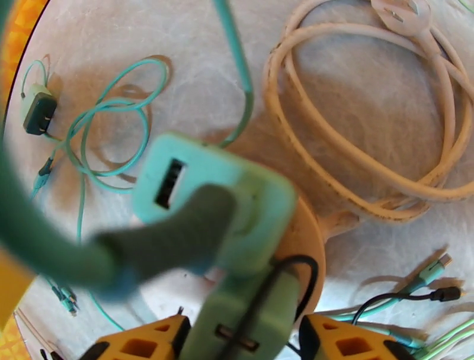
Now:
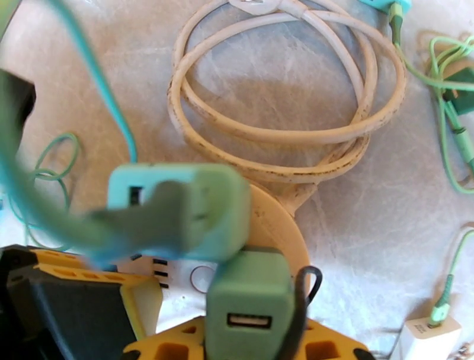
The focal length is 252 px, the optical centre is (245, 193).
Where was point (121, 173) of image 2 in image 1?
moved
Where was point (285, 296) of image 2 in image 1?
moved
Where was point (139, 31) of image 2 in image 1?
out of view
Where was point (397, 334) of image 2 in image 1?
out of view
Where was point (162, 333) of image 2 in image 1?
on the gripper
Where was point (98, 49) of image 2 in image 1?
out of view
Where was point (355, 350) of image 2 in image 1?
on the gripper
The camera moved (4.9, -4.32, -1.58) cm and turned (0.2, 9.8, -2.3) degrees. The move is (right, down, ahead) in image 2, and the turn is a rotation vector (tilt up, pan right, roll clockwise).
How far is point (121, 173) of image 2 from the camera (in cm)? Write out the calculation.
Same point in image 1: it moved, so can't triangulate
Estimated depth ≈ 7.1 cm
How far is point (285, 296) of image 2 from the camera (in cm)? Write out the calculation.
Same point in image 1: it moved, so can't triangulate
Estimated depth ≈ 5.9 cm
